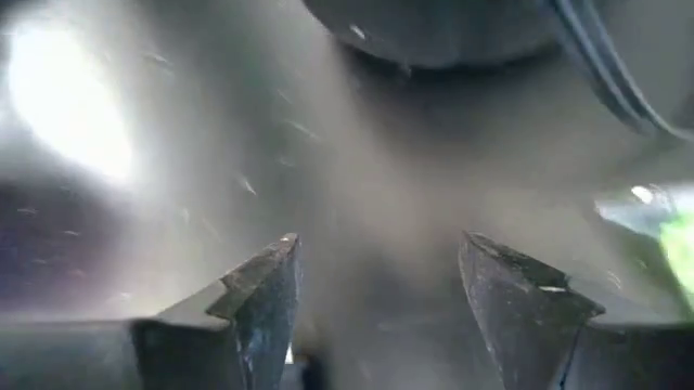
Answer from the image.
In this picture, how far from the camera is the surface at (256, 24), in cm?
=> 19.3 cm
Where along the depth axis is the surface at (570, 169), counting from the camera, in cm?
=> 13.4 cm
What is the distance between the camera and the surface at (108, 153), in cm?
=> 20.9 cm
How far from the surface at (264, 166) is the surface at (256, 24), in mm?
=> 83 mm
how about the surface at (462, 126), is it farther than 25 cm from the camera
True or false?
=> false
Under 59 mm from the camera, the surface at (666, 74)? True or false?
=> false
